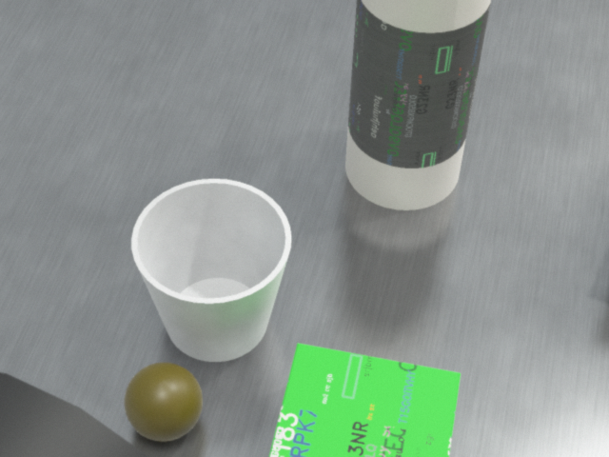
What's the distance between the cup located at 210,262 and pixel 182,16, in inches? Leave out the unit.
9.8

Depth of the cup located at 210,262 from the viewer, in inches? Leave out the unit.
27.6

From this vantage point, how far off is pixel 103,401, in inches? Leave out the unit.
25.9

